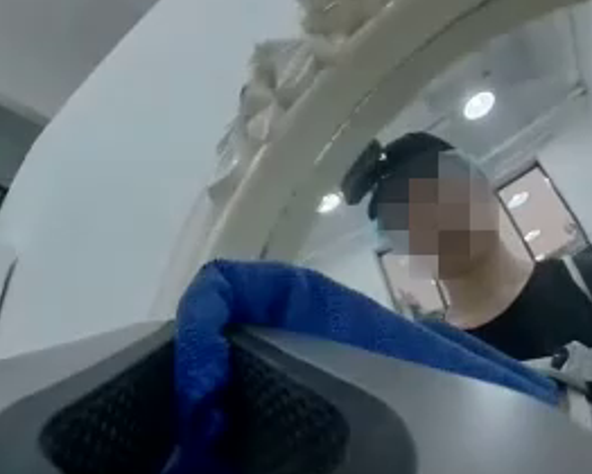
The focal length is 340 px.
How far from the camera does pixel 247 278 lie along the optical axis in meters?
0.11

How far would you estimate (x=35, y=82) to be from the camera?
3.09 metres

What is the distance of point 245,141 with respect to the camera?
0.20 m

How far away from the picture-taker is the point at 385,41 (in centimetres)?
17.4

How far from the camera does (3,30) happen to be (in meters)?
2.44

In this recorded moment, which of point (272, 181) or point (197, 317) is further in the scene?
point (272, 181)

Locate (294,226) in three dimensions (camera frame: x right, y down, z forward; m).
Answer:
(-0.001, -0.006, 0.220)

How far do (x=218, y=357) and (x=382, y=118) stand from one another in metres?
0.17

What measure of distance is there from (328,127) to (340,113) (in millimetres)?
10

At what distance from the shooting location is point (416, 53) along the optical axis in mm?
182

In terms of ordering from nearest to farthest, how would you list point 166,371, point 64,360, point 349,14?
point 64,360 < point 166,371 < point 349,14

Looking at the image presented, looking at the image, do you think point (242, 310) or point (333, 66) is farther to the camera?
point (333, 66)

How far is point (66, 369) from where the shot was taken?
6.8 cm

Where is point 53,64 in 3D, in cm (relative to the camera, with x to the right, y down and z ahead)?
(-285.8, -198.3, 303.5)

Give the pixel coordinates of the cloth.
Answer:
(199, 445)

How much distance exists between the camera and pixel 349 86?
188 mm

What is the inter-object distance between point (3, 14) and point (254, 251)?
443.2cm

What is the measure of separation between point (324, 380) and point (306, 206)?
0.14m
